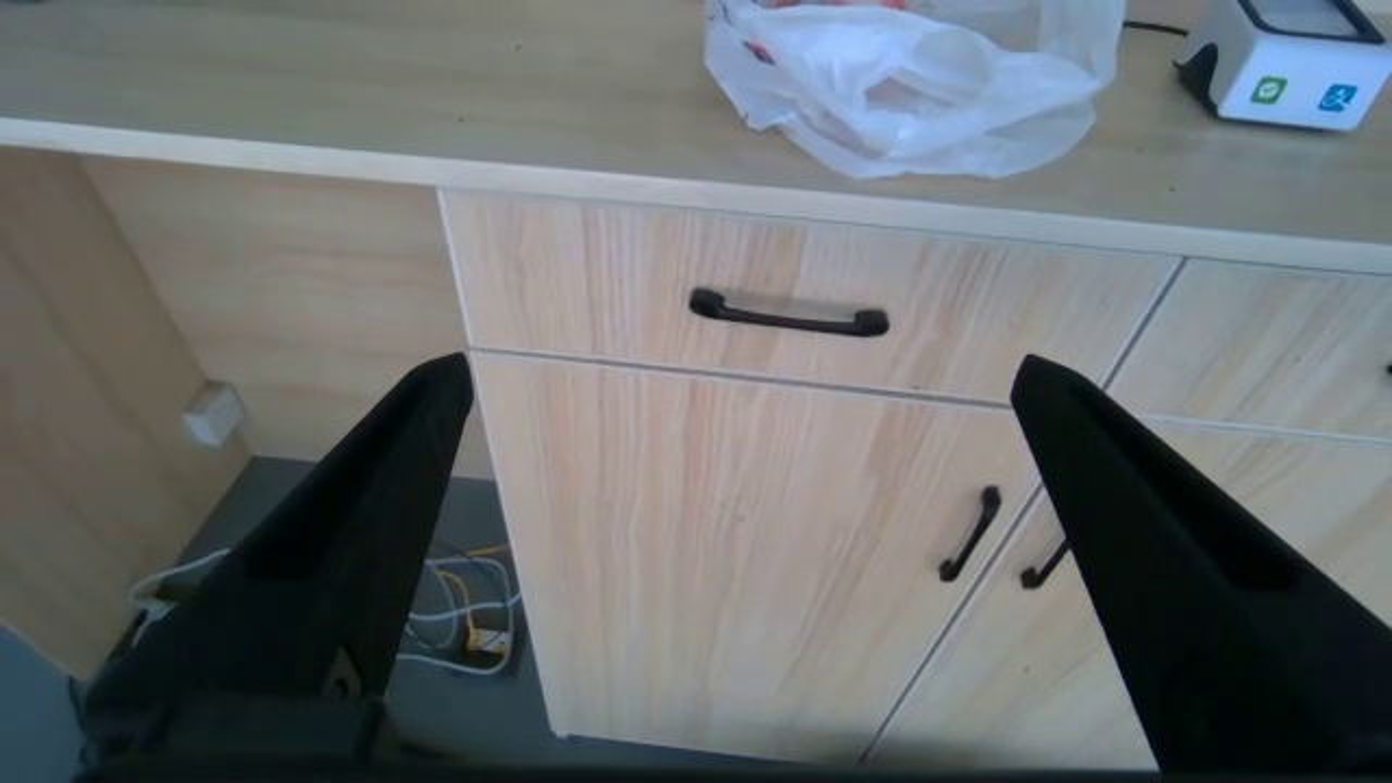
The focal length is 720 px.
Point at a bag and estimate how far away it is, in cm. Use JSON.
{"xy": [905, 85], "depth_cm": 37.4}
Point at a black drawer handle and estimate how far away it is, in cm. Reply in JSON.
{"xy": [1036, 575], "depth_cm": 62.9}
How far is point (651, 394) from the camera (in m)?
0.524
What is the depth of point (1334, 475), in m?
0.523
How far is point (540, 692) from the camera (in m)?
1.122
